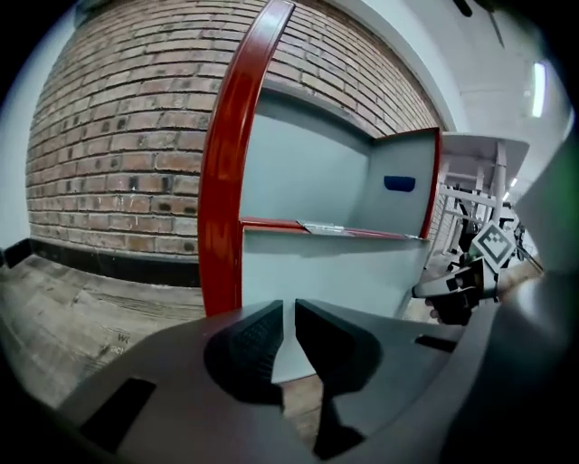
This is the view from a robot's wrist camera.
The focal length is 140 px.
[INFO] the surface at (194, 276)/the surface at (266, 163) closer to camera: the surface at (266, 163)
[INFO] measured depth of the surface at (388, 138): 24 cm
[INFO] 3D dist the surface at (266, 163) to the surface at (388, 138): 29 cm
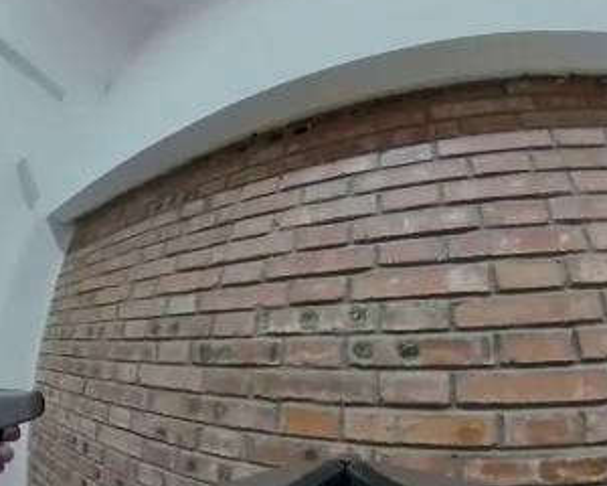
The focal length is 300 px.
[INFO] the surface at (476, 134)/the surface at (83, 239) closer to camera: the surface at (476, 134)
[INFO] measured depth of the surface at (514, 280): 41 cm
[INFO] 3D dist the surface at (270, 25) to the surface at (83, 239): 110 cm
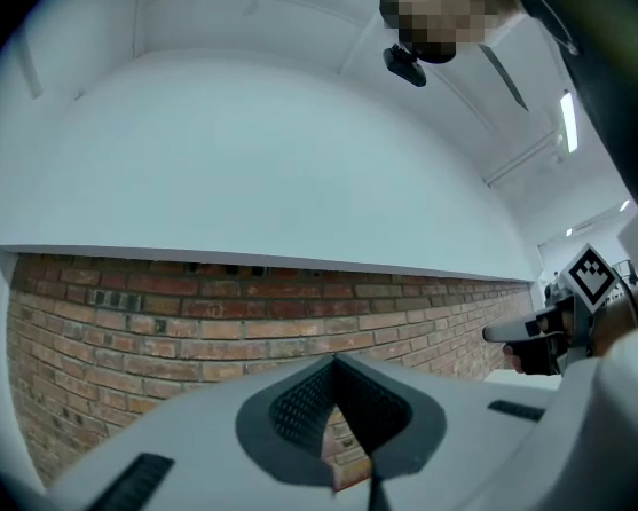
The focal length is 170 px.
[INFO] the surface at (330, 126)/the surface at (225, 146) closer to camera: the surface at (225, 146)
[INFO] measured depth of the surface at (213, 232): 36 cm
[INFO] 3D dist the surface at (213, 232) to the surface at (414, 287): 77 cm
